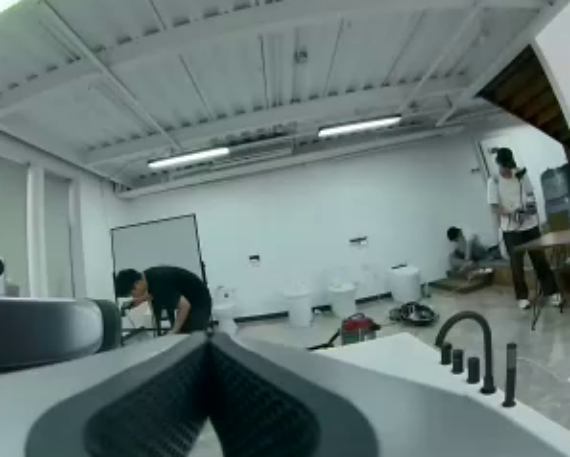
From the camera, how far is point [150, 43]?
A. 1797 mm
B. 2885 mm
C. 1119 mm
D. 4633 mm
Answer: A
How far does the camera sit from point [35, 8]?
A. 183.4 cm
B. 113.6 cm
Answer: B
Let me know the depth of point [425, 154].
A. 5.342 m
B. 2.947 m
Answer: A
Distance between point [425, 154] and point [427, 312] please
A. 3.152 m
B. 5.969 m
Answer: A
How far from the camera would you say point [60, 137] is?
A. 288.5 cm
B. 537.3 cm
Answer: A
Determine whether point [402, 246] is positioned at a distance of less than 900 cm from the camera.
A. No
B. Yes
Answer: B
